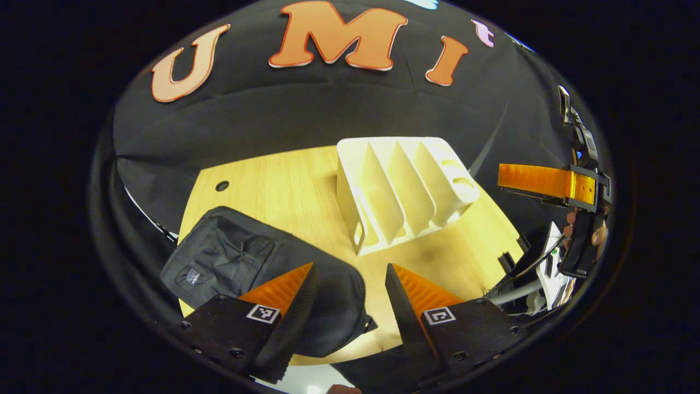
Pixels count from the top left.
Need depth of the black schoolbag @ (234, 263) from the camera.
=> 29.0 cm
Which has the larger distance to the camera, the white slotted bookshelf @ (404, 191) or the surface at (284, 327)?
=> the white slotted bookshelf @ (404, 191)
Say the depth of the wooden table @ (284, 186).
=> 52.0 cm
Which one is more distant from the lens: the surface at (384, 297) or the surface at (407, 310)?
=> the surface at (384, 297)
